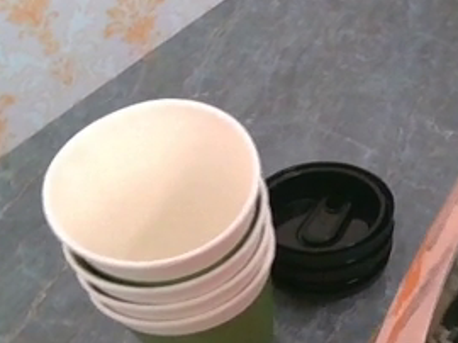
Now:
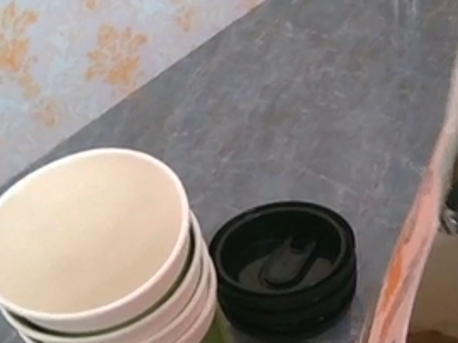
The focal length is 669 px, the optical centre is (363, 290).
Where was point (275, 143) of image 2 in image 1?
[299, 105]
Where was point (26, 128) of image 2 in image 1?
[44, 86]
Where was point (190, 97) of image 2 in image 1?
[209, 58]
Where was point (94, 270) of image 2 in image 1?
[160, 222]
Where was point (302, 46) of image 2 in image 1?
[320, 9]
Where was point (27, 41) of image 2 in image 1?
out of view
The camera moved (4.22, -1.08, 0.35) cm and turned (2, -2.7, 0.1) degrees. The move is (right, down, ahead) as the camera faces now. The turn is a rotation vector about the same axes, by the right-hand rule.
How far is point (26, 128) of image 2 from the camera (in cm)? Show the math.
Same point in image 1: (44, 86)
Lens distortion: small
Without the rotation = (44, 86) rotated by (-2, 2.7, -0.1) degrees = (84, 116)
Parallax in x = 84 − 26 = 58 px
Pixels from centre = 84 − 363 = -279 px
Depth = (focal length × move right − pixels from centre × move ahead) / parallax = (669 × 4.22 − (-279) × 0.35) / 58 = (2823.18 − (-97.65)) / 58 = 2920.83 / 58 = 50.4 cm
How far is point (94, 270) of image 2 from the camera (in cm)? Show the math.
Same point in image 1: (160, 222)
Lens distortion: small
Without the rotation = (160, 222) rotated by (-2, 2.7, -0.1) degrees = (194, 247)
Parallax in x = 194 − 94 = 100 px
Pixels from centre = 194 − 363 = -169 px
Depth = (focal length × move right − pixels from centre × move ahead) / parallax = (669 × 4.22 − (-169) × 0.35) / 100 = (2823.18 − (-59.15)) / 100 = 2882.33 / 100 = 28.8 cm
